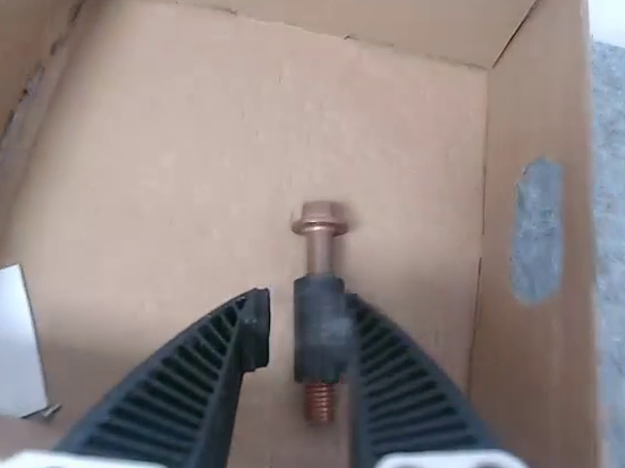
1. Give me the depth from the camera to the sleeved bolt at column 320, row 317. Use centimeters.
approximately 16.7 centimeters
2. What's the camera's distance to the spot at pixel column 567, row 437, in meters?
approximately 0.131 meters
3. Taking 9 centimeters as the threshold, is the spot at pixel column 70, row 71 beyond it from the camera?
yes
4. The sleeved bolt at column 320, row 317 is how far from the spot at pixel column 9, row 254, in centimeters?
approximately 11.1 centimeters
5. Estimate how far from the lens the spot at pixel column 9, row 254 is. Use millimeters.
approximately 180 millimeters
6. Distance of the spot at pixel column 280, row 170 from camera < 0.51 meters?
yes
